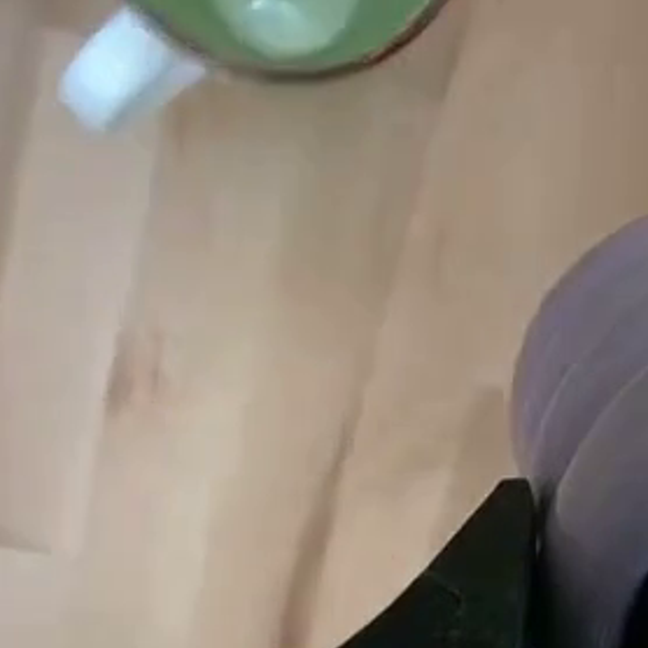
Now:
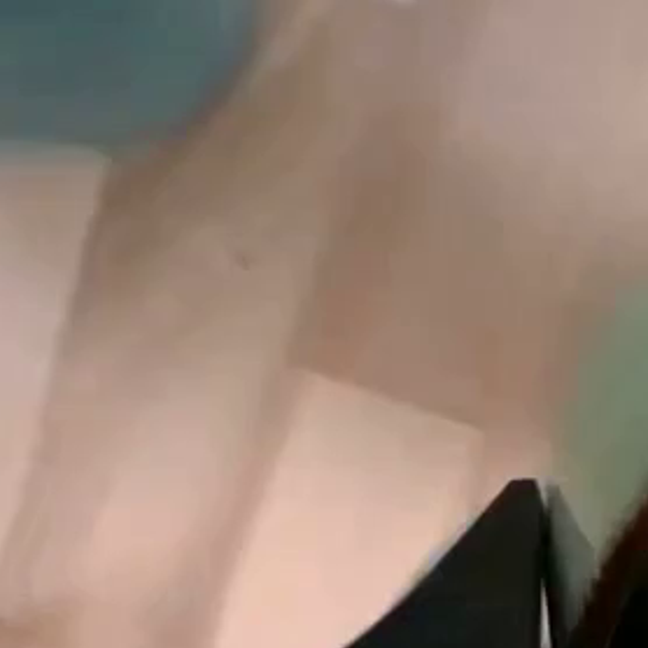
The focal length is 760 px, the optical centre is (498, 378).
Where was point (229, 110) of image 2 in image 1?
out of view
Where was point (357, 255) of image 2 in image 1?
out of view
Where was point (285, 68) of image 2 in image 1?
out of view
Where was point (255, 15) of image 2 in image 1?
out of view
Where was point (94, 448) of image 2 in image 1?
out of view
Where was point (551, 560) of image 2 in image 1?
on the gripper
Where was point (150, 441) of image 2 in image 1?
out of view
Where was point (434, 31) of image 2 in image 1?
out of view
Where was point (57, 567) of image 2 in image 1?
out of view
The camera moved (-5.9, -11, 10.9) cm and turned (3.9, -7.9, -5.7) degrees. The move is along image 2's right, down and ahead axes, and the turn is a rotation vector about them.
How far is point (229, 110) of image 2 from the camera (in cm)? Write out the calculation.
In image 1: out of view, so can't triangulate
Depth by eye ~ 15.1 cm
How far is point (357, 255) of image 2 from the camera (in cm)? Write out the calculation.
In image 1: out of view, so can't triangulate
Depth by eye ~ 15.9 cm
